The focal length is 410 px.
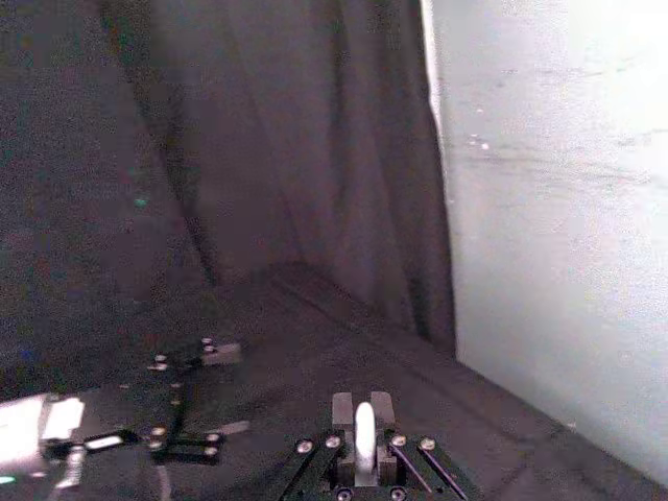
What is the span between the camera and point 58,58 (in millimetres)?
591

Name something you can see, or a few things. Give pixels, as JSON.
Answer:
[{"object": "spoon handle", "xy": [364, 436]}]

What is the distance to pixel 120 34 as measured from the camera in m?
0.613

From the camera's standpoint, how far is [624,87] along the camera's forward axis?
1.662ft

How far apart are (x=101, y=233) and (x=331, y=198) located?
0.417m

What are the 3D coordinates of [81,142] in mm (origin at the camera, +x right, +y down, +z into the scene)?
(-392, -170, 635)

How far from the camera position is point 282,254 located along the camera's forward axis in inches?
33.51

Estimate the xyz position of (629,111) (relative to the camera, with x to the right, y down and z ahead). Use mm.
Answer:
(372, -176, 510)

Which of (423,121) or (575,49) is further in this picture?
(423,121)

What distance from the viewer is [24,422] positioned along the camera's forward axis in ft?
1.010

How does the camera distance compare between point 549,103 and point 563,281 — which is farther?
point 563,281

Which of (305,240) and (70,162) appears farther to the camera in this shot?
(305,240)

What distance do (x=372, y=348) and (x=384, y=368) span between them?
46 millimetres

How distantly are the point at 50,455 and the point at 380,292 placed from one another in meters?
0.677

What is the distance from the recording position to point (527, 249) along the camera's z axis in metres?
0.711

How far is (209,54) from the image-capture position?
2.197 feet

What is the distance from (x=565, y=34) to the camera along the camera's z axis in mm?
542

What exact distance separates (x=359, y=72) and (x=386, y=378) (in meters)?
0.531
